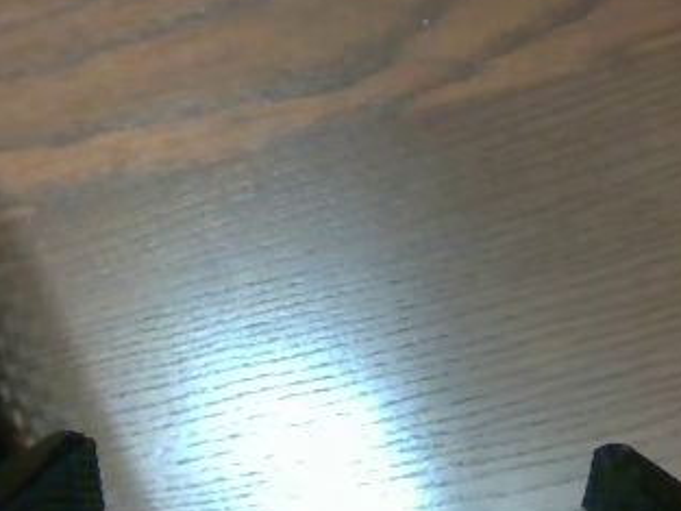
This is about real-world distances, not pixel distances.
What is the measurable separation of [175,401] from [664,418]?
0.183 meters

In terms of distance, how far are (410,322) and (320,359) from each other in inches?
1.42

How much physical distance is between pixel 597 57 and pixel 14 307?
228 mm

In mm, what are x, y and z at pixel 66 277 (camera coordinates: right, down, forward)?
(-102, 8, 263)

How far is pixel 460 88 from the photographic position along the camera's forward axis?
236 mm

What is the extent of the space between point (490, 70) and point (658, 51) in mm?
54

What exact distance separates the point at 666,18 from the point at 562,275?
91mm

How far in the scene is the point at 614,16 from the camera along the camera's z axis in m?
0.227

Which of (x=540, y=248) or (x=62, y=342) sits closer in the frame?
(x=540, y=248)

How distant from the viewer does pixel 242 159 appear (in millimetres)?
247

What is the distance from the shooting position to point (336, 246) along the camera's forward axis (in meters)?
0.253

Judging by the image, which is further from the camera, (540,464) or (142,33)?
(540,464)

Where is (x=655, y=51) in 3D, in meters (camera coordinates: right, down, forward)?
(0.103, -0.067, 0.229)

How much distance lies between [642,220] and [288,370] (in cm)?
13.8

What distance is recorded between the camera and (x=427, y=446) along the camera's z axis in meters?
0.271

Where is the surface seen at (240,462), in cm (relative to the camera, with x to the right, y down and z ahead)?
(-3.9, 8.0, 27.8)

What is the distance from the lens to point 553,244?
0.248 metres

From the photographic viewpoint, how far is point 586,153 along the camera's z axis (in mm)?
239

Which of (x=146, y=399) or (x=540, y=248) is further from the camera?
(x=146, y=399)

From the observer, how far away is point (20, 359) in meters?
0.273

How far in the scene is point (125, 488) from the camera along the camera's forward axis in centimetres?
28.5
